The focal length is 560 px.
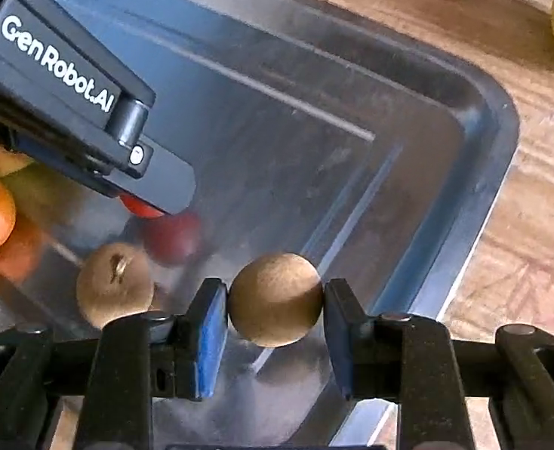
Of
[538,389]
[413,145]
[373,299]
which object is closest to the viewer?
[538,389]

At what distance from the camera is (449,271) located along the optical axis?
18.9cm

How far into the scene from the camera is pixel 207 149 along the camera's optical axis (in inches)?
9.19

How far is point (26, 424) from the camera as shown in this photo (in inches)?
2.54

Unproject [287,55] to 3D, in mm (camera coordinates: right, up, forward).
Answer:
(5, 79, 256)

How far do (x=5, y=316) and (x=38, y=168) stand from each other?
2.99 inches

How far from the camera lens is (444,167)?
22.3cm

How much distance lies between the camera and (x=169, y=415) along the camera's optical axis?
180 millimetres

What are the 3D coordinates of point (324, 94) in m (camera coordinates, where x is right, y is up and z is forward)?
(0.021, 0.057, 0.244)

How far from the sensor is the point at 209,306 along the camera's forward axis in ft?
0.375

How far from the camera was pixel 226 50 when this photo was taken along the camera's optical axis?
0.850 feet

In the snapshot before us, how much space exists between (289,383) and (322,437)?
2.3 centimetres

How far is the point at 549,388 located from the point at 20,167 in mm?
210

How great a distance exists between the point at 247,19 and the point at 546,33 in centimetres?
15.9

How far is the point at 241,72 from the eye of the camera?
0.829 feet

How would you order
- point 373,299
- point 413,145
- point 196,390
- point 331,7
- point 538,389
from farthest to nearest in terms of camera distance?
point 331,7, point 413,145, point 373,299, point 196,390, point 538,389

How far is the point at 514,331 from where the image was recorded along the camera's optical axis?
0.298 feet

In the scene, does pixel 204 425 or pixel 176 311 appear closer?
pixel 204 425

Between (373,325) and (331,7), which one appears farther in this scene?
(331,7)

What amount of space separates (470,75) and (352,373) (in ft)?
0.570

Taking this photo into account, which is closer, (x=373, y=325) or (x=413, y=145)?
(x=373, y=325)

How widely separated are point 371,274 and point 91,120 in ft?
0.406

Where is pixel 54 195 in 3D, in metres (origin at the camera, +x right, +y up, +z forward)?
(-0.094, 0.011, 0.226)
